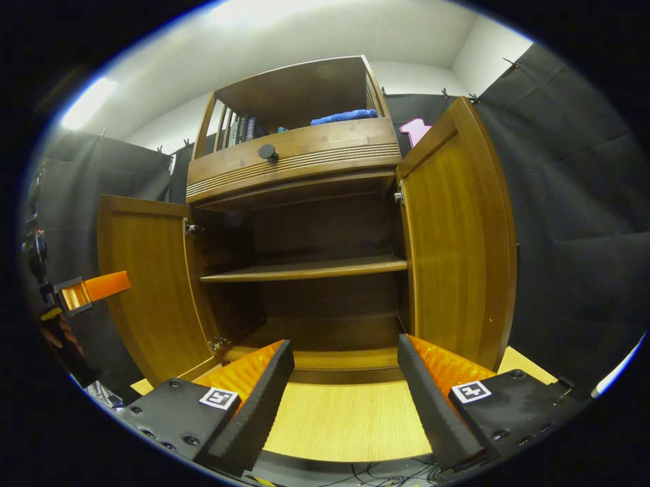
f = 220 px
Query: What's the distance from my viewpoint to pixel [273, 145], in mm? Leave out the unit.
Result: 420
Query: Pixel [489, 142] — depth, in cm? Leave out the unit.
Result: 12.8
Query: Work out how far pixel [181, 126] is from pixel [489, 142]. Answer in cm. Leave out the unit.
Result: 179.8
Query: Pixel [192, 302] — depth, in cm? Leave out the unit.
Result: 49.3
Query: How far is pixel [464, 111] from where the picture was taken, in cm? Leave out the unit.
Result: 14.0
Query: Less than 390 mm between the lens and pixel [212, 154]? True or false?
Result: False
